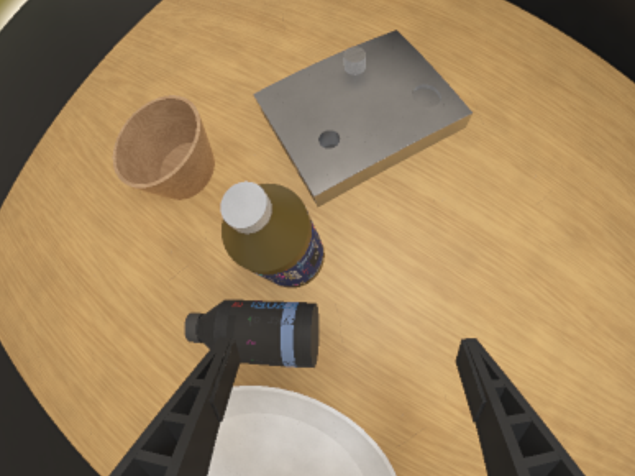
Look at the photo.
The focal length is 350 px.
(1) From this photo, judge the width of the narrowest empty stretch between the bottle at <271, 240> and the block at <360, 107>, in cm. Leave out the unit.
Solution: 2.4
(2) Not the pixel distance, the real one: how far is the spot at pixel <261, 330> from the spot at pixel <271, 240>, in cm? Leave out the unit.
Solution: 9.7
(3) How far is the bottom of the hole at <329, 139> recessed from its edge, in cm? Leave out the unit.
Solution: 3.2
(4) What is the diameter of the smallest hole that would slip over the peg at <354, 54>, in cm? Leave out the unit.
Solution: 2.5
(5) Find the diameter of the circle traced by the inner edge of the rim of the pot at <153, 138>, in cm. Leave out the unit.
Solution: 10.1
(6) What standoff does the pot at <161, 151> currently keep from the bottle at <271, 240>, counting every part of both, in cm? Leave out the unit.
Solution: 8.5
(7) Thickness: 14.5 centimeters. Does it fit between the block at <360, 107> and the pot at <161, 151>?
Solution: Nope
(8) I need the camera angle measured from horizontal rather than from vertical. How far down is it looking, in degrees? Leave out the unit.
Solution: 74
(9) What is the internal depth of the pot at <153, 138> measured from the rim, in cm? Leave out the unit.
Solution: 7.5
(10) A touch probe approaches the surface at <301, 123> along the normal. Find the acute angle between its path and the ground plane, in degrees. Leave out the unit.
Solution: 90
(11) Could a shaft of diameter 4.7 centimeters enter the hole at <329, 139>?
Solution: Nope
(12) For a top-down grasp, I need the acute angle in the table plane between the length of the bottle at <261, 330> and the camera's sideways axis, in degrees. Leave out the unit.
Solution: 2
